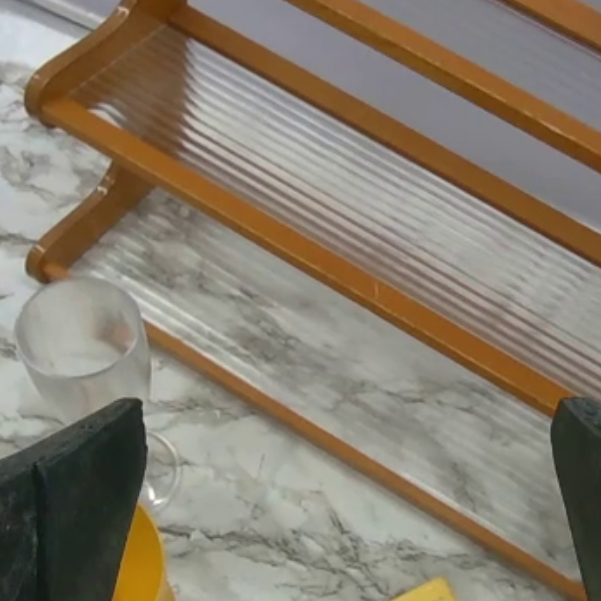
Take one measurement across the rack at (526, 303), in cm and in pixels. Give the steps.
True size ≈ 32.7 cm
Edges: (348, 463), (591, 8)
Size in the image = sqrt((591 - 348)^2 + (463 - 8)^2) = 516 px
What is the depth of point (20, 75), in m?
0.642
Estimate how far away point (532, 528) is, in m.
0.521
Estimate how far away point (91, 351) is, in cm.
34.4
